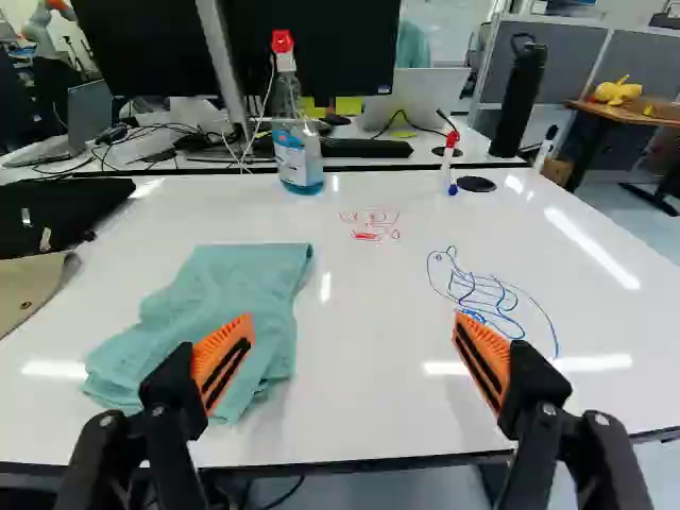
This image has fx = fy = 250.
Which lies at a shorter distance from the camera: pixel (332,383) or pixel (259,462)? pixel (259,462)
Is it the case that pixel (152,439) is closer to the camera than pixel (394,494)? yes
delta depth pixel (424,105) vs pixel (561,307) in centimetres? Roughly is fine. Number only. 55
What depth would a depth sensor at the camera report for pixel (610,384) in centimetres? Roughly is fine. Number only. 23
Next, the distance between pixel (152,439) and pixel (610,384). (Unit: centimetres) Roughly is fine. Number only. 36
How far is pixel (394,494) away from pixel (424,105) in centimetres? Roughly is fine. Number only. 119
